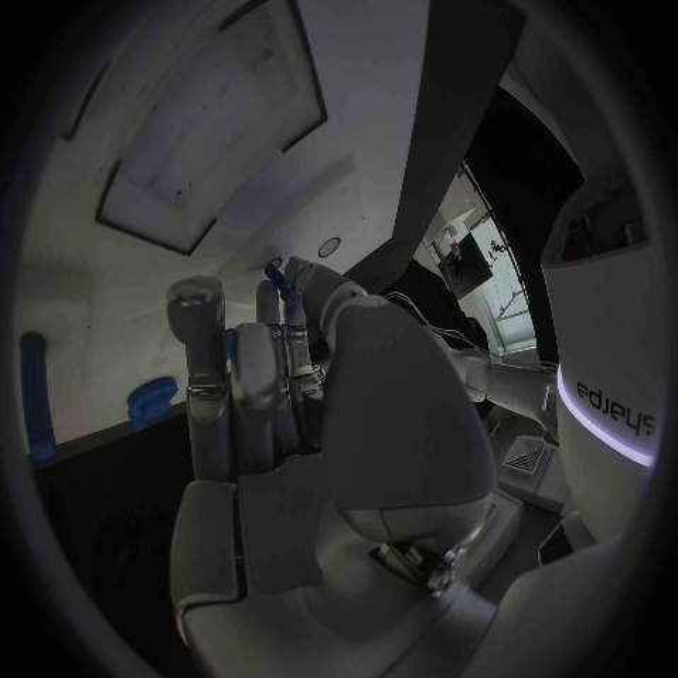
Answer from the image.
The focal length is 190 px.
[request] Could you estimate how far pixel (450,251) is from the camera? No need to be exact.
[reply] Relative to the camera, pixel (450,251) sits at a depth of 148 centimeters.
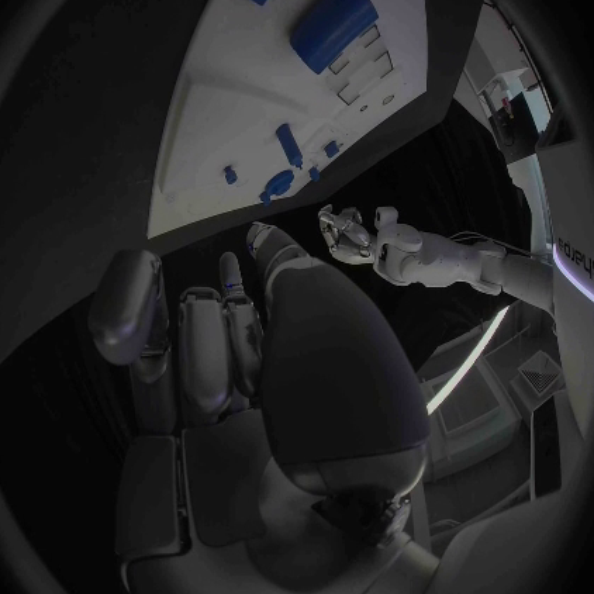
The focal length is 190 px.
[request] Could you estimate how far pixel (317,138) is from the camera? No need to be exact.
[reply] Relative to the camera, pixel (317,138) sits at a depth of 26 centimeters.
